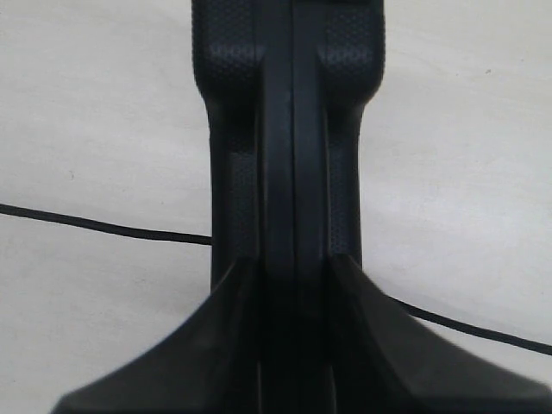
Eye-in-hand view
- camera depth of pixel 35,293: 330 mm
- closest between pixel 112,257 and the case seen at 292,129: the case seen at 292,129
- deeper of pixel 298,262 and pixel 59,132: pixel 59,132
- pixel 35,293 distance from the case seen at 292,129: 305 mm
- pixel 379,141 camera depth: 333 mm
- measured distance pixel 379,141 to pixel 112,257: 227 mm
